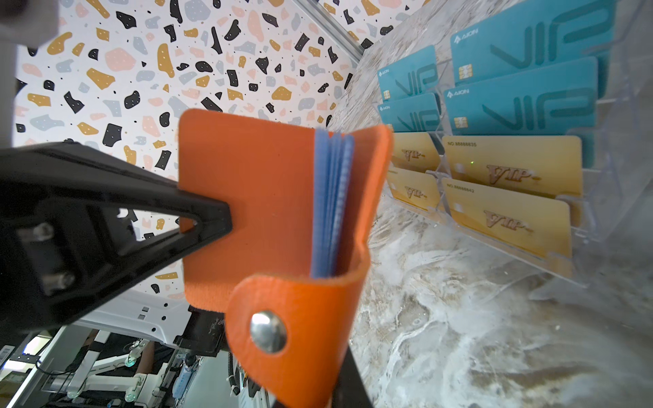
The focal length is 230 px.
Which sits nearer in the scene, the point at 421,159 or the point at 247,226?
the point at 247,226

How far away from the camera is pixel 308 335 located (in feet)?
0.166

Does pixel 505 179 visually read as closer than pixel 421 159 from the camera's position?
Yes

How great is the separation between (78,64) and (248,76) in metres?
0.400

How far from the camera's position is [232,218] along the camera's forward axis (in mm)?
118

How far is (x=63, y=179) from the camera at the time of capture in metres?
0.083

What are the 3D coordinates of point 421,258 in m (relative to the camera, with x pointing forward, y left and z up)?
(0.240, -0.104, -0.056)

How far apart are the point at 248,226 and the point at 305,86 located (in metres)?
0.722

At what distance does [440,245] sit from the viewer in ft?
0.750

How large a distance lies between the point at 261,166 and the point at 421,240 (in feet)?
0.666

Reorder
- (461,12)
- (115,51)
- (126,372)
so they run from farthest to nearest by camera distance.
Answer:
(126,372), (115,51), (461,12)

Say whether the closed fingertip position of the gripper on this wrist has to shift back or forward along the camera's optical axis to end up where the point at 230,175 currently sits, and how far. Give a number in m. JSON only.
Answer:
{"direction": "forward", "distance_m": 0.017}

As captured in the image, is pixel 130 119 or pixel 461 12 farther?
pixel 130 119

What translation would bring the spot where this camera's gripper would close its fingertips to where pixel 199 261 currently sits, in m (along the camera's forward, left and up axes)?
(0.029, 0.066, 0.020)

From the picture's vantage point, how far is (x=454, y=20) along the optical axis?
389 mm

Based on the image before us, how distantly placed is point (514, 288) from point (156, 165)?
786mm

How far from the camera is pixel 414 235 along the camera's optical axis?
10.24 inches

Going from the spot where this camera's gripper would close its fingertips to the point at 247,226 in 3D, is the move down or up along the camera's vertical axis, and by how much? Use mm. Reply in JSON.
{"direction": "up", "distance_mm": 39}

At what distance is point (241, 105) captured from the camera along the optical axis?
691 millimetres

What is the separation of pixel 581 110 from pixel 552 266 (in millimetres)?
92

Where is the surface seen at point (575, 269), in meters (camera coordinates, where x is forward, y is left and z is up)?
(0.141, -0.156, -0.039)

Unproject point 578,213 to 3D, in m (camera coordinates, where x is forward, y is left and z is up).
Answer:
(0.124, -0.139, -0.006)

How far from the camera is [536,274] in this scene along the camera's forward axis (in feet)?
0.523

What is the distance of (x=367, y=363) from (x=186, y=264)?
0.691ft

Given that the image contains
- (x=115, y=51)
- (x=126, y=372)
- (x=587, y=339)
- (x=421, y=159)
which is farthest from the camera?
(x=126, y=372)

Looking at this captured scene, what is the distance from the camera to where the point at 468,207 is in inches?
7.46

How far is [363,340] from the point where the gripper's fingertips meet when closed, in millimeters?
193
